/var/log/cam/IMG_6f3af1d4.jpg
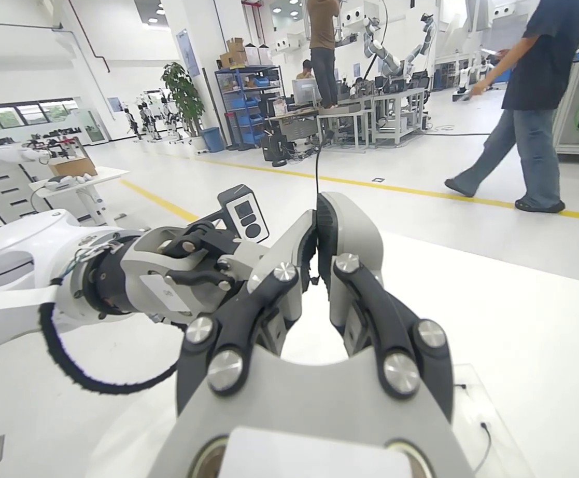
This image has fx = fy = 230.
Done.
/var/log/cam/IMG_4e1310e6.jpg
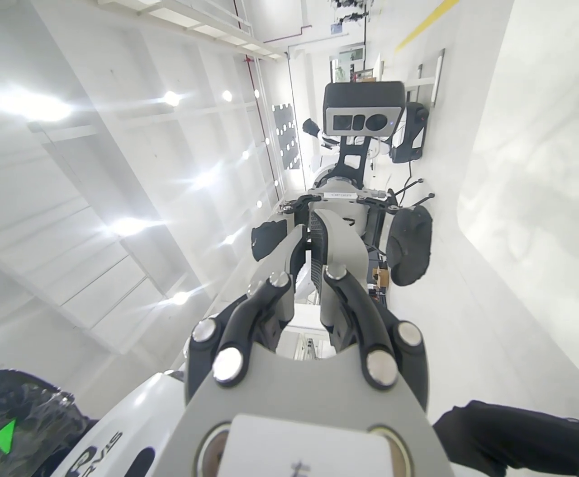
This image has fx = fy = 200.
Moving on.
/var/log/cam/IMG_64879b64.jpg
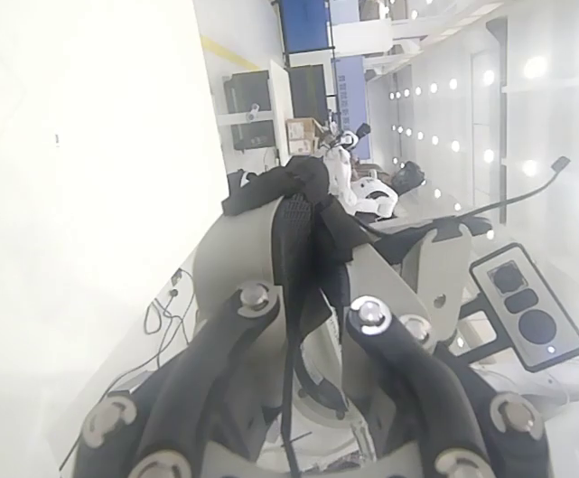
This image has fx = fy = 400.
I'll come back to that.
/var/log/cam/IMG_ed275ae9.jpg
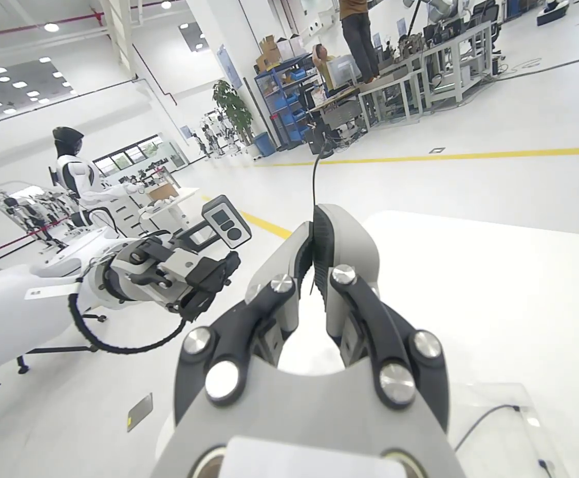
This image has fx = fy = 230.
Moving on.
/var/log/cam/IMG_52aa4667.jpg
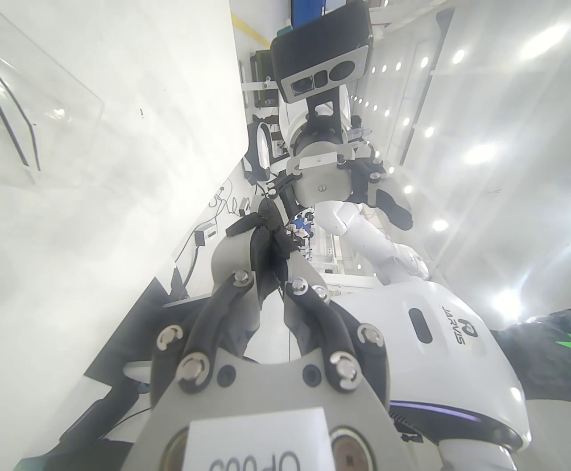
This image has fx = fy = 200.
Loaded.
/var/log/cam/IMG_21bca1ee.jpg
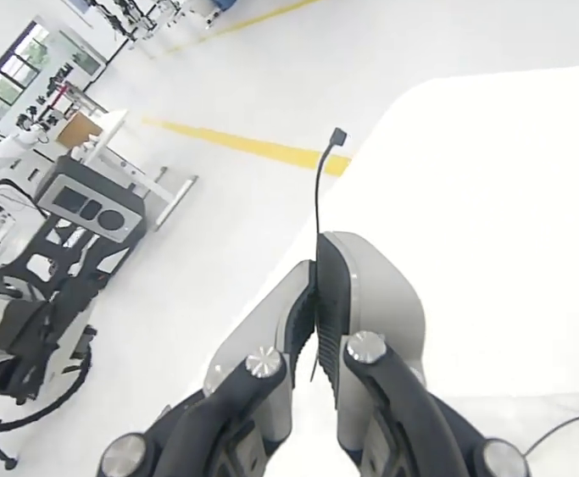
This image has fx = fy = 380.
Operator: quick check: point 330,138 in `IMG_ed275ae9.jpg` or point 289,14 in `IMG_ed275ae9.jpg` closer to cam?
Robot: Point 330,138 in `IMG_ed275ae9.jpg` is closer to the camera.
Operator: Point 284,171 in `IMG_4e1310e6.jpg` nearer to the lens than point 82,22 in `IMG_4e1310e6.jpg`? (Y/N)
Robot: N
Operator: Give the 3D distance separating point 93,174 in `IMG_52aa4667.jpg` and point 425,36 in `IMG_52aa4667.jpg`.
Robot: It comes to 7.18 meters.
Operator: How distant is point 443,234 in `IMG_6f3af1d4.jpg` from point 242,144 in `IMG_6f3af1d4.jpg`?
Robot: About 4.42 meters apart.
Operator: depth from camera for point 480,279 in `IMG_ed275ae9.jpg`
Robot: Its depth is about 0.32 meters.
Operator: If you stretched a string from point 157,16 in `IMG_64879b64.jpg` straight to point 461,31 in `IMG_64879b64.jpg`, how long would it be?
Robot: The distance is about 6.98 meters.
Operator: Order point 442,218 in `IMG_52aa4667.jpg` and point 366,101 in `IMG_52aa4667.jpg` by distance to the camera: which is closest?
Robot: Point 442,218 in `IMG_52aa4667.jpg` is the nearer one.
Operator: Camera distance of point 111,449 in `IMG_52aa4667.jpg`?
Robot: Roughly 0.60 meters.
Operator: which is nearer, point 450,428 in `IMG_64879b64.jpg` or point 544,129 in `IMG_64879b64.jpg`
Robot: Point 450,428 in `IMG_64879b64.jpg`.
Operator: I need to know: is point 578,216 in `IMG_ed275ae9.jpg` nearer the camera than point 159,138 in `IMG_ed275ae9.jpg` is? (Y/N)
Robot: Y
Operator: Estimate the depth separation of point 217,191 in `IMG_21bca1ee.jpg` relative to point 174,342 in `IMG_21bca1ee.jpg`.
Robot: Looks like 0.59 meters.
